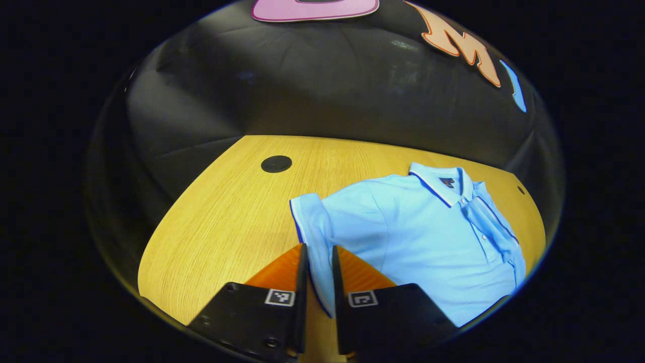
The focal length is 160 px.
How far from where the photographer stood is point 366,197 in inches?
8.29

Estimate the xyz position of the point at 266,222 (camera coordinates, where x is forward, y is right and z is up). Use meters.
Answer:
(0.175, -0.065, -0.049)

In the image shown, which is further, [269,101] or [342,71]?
[269,101]

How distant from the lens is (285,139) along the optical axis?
1.142 feet

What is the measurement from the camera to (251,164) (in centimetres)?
26.7

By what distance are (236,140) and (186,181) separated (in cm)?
25.1

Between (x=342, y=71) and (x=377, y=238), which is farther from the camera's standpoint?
(x=342, y=71)

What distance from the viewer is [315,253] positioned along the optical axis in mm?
133

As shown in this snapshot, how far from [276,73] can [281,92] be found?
4.9 centimetres

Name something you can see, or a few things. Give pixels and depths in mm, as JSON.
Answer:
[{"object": "black cloth wall", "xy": [322, 96], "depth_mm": 275}, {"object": "light blue polo shirt", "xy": [428, 242], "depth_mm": 151}, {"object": "wooden table", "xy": [227, 217], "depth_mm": 173}]

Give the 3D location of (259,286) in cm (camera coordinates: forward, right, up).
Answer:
(7.0, -3.6, -6.6)

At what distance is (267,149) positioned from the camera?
0.307 metres

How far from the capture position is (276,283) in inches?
3.00

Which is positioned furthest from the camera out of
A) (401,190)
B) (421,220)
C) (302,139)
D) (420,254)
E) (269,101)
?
(302,139)

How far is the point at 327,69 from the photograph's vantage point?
231 mm

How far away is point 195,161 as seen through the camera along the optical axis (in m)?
0.351

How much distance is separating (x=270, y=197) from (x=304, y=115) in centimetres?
21.6

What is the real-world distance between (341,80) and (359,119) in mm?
102
